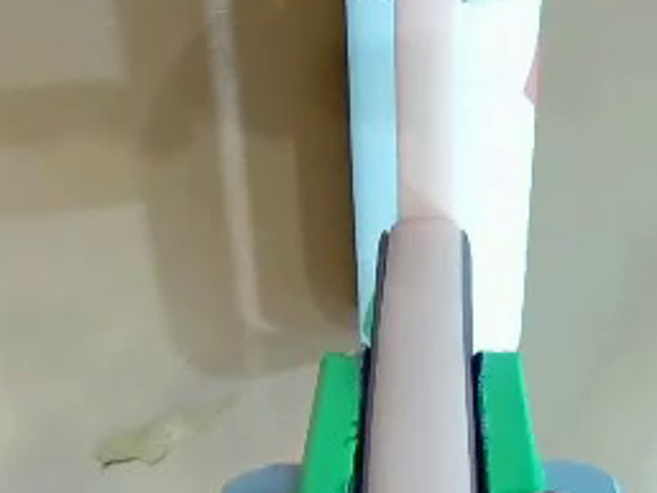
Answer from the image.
Report the depth value at pixel x=98, y=67. [millimetres] Answer: around 169 mm
When you look at this photo, can you tell me which of the two, pixel x=379, y=486 or the small pale fleck at x=136, y=435, is positioned farther away from the camera that took it? Answer: the small pale fleck at x=136, y=435
please estimate depth for pixel x=75, y=491
[millimetres] Answer: around 205 mm
Give the range difference of pixel x=287, y=182 relative to pixel x=3, y=136. [millimetres] Answer: around 49 mm
Tell me the distance from the viewpoint to pixel x=180, y=466. [millimetres] Answer: around 225 mm
